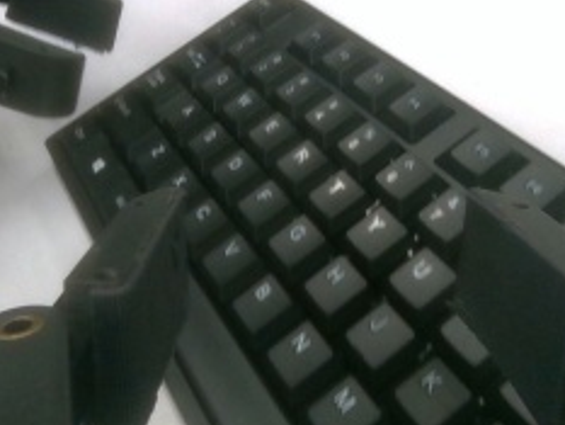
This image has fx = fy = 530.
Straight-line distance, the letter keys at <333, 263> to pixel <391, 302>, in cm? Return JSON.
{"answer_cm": 2}
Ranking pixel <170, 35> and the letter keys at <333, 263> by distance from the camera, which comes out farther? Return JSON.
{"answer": "pixel <170, 35>"}
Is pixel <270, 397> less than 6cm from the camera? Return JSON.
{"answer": false}
